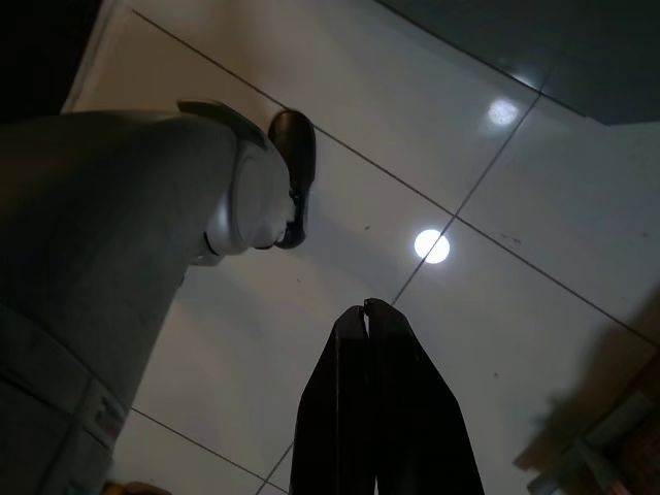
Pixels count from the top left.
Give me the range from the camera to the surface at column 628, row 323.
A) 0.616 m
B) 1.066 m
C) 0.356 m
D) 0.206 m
A
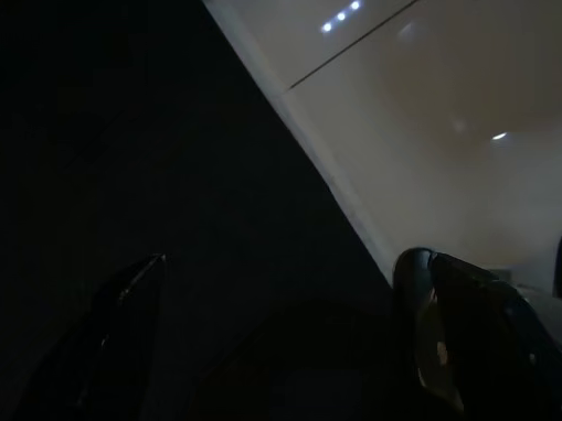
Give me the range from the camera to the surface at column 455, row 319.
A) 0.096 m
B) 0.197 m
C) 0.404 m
A
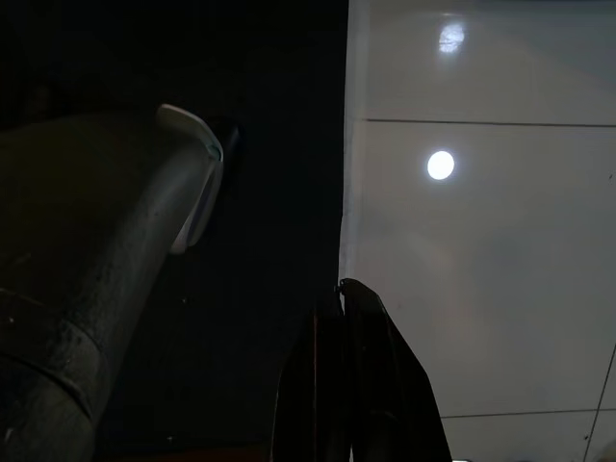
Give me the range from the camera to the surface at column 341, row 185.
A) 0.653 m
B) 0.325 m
A
